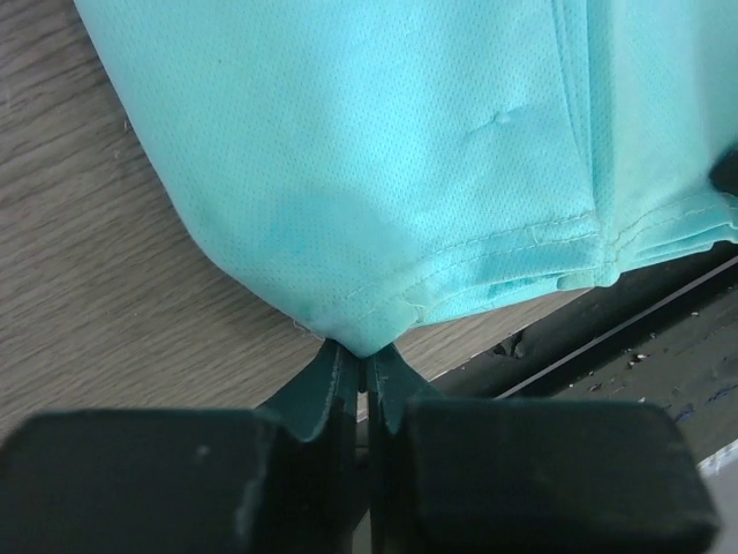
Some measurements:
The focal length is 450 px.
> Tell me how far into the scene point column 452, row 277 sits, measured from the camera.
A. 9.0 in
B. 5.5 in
B
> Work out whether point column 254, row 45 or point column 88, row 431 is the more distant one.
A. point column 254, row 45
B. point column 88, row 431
A
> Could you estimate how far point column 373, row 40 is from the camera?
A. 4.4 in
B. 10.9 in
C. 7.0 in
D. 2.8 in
A
